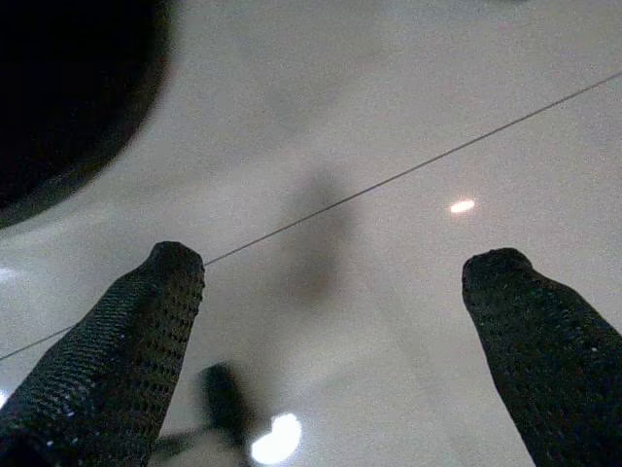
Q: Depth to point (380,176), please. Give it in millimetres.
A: 694 mm
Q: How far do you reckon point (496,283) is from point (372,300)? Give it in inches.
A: 22.2 in
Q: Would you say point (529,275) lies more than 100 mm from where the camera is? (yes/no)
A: No
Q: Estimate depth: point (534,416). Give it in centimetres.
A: 7.3 cm
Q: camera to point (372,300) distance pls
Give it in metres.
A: 0.636 m
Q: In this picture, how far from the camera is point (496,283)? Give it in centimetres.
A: 8.6 cm
